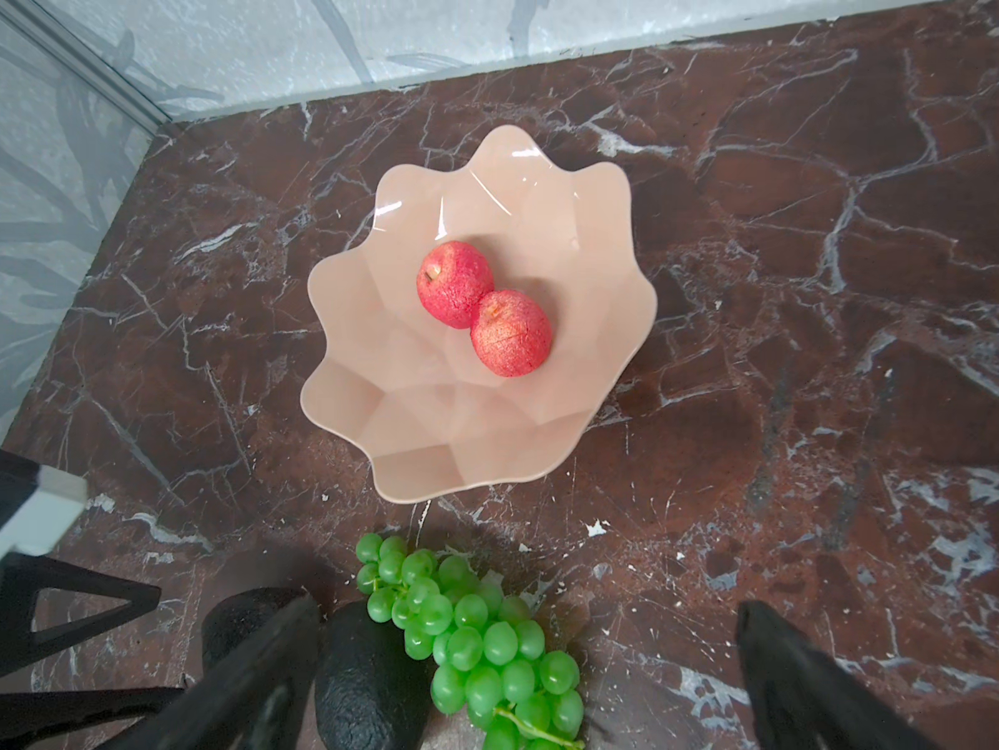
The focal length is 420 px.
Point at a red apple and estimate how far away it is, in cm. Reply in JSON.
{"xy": [509, 329], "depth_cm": 27.9}
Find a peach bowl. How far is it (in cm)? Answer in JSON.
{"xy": [451, 428], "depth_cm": 30.7}
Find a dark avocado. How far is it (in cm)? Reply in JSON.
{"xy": [372, 683], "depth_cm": 23.6}
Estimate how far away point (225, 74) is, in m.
0.561
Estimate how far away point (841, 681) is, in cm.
6.8
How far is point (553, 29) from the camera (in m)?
0.427
